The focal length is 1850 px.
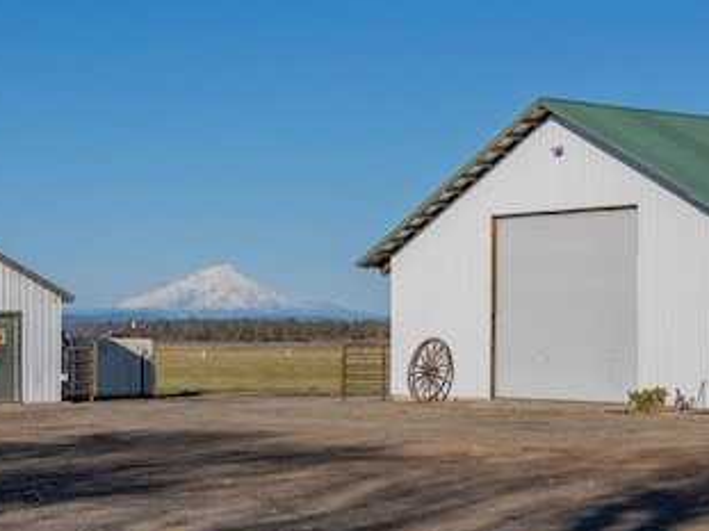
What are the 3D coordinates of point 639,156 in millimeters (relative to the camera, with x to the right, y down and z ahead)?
(5803, -2228, 37731)

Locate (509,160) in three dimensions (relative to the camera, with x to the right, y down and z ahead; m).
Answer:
(3.42, -2.31, 40.86)

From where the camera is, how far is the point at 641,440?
27108mm

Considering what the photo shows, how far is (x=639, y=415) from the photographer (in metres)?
34.7

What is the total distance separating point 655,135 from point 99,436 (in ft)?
55.3

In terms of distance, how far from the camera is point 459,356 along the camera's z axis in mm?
41733

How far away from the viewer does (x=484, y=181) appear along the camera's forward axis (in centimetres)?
4141

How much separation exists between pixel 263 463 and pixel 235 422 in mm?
10336

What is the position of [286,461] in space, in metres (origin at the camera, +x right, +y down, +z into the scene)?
(-0.86, 2.45, 23.07)

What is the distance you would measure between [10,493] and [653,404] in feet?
63.5

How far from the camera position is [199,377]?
69.0 meters

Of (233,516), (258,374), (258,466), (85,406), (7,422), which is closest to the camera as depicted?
(233,516)

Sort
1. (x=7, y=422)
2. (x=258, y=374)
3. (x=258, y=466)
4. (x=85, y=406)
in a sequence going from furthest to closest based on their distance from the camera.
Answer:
(x=258, y=374)
(x=85, y=406)
(x=7, y=422)
(x=258, y=466)

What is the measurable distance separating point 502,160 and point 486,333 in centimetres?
386

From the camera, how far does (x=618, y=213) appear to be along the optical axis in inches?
1506

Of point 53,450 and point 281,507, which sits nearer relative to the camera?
point 281,507

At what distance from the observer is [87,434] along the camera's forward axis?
30.2 meters

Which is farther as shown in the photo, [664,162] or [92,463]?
[664,162]

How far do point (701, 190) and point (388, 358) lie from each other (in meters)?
10.8

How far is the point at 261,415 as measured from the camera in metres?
35.9

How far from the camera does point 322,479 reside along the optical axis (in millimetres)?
20238

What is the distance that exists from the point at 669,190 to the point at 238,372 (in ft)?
132

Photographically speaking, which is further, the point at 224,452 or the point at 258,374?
the point at 258,374
